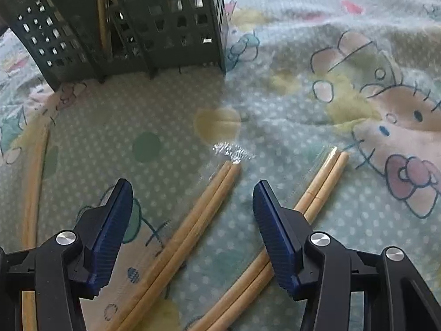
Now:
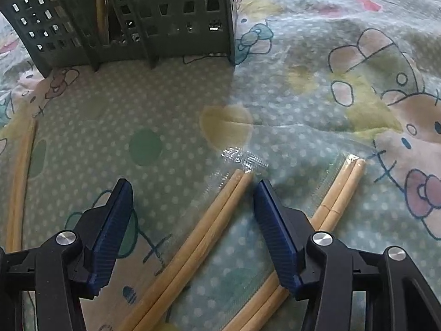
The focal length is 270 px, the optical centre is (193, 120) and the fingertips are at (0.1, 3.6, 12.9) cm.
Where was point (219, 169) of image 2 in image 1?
[211, 162]
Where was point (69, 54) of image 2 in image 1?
[76, 69]
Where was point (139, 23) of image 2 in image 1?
[138, 38]
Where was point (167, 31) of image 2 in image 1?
[163, 44]
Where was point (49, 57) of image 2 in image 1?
[58, 73]
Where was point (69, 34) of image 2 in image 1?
[75, 50]
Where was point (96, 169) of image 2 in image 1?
[103, 168]
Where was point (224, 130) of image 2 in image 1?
[215, 129]
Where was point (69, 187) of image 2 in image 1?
[79, 185]
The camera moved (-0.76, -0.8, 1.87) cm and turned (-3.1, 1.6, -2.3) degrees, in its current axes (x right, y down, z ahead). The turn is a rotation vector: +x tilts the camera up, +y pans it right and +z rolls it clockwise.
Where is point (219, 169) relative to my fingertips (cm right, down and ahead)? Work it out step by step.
In image 1: (211, 162)
Lens distortion: small
Corrected for the turn = (211, 162) rotated by (3.1, -1.6, 2.3) degrees = (202, 148)
Shift in y = 148 - 169 = -21 px
Pixels from centre = 148 - 120 = 28 px
Depth = (focal length × move down - pixels from centre × move ahead) / shift = (270 × (-0.8) - 28 × 1.87) / (-21) = (-216 - 52.36) / (-21) = -268.36 / (-21) = 12.8 cm
Right of the camera = (x - centre x) × depth / focal length = (219 - 193) × 12.8 / 270 = 1.2 cm
Down from the camera = (y - centre y) × depth / focal length = (169 - 120) × 12.8 / 270 = 2.3 cm
Offset = (right, down, depth) - fingertips = (1.2, 2.3, 12.8) - (0.1, 3.6, 12.9) = (1.1, -1.3, -0.1) cm
Between the fingers? maybe
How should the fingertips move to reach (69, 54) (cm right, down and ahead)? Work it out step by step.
In image 1: (76, 69)
Lens distortion: too large to triangulate
Depth by eye ≈ 19.8 cm
Right of the camera ≈ -10.0 cm
Down from the camera ≈ -5.3 cm
Offset = (right, down, depth) - fingertips = (-10.0, -5.3, 19.8) - (0.1, 3.6, 12.9) = (-10.1, -8.9, 6.9) cm
Between the fingers? no
